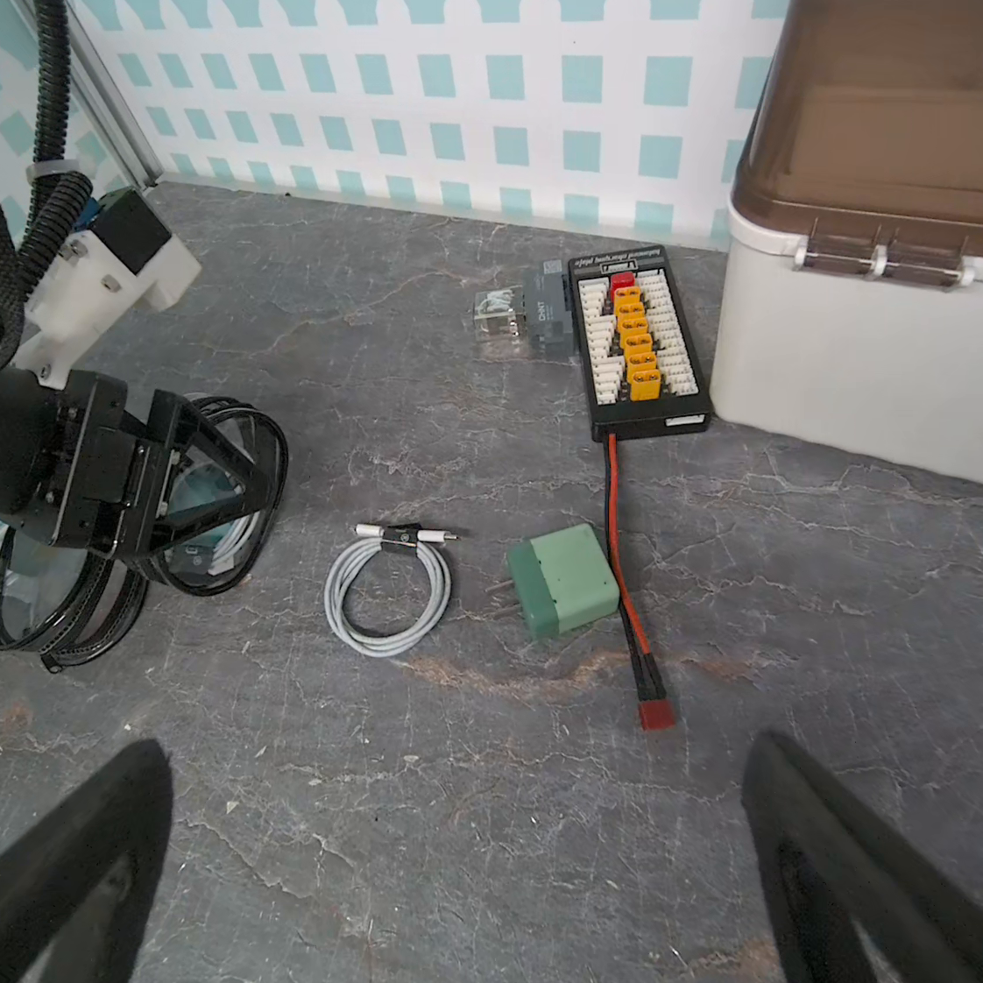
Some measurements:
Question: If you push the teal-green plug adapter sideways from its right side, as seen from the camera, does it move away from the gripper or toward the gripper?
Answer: toward the gripper

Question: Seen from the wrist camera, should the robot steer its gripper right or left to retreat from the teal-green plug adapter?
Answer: left

